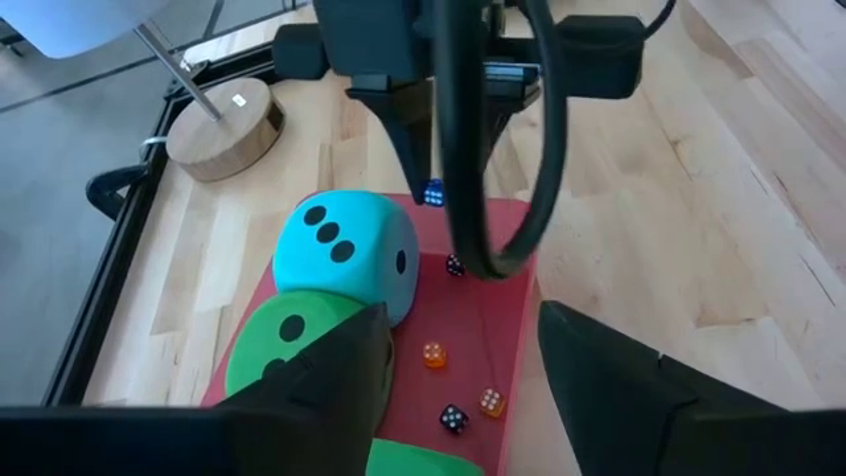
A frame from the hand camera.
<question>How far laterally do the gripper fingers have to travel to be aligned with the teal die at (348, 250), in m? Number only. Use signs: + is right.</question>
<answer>-0.061</answer>
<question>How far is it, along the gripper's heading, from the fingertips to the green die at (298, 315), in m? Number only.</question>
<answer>0.131</answer>
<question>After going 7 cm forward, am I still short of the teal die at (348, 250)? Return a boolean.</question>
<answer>true</answer>
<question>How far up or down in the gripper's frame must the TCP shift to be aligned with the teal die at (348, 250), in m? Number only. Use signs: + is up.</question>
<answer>-0.044</answer>
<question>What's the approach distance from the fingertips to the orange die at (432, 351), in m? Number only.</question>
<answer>0.159</answer>
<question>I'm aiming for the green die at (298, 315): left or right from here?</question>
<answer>left</answer>
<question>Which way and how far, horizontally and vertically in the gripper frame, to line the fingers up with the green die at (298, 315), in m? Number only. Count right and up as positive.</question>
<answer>[-0.088, -0.074]</answer>
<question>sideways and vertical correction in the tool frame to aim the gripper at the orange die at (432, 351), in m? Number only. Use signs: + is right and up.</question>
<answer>[-0.006, -0.118]</answer>
